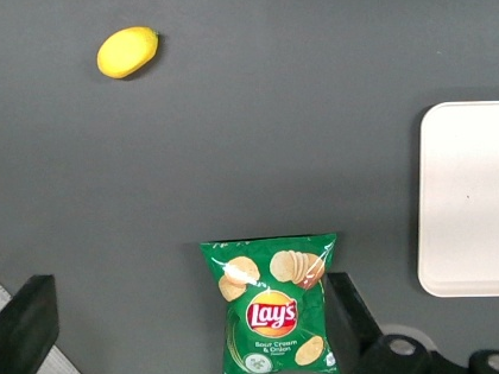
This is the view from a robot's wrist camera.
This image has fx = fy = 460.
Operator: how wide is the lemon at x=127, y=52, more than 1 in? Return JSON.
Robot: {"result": true}
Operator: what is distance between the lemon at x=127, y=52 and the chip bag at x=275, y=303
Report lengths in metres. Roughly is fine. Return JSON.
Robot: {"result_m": 0.35}
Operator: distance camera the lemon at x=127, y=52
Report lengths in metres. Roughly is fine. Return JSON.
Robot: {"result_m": 0.55}
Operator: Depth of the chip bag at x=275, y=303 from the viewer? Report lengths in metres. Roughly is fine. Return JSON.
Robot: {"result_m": 0.55}
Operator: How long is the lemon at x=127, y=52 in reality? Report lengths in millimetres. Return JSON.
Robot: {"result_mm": 83}
